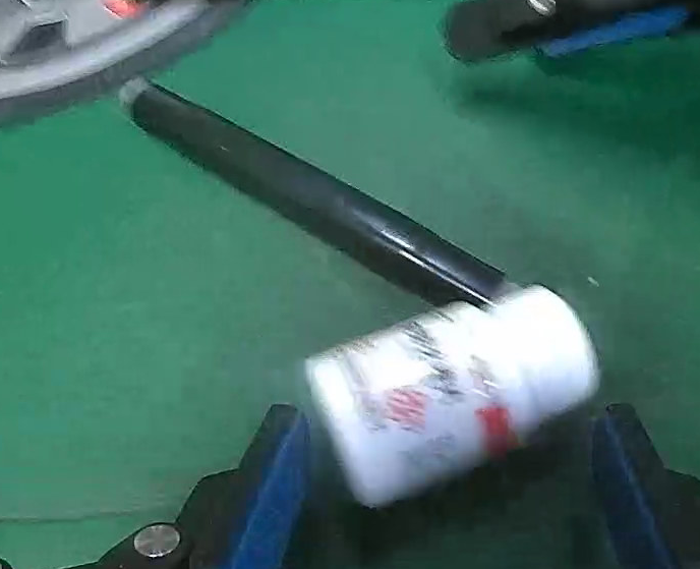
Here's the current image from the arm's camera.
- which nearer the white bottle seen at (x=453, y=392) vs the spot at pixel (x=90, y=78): white bottle seen at (x=453, y=392)
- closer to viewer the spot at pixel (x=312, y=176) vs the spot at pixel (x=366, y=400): spot at pixel (x=366, y=400)
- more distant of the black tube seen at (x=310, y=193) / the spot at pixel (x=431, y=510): black tube seen at (x=310, y=193)
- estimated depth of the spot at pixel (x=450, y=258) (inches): 6.2
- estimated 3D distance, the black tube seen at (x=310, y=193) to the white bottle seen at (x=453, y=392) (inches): 3.0
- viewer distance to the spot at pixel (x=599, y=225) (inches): 6.8
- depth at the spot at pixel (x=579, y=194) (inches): 7.0
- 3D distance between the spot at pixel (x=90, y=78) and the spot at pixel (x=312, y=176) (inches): 4.4
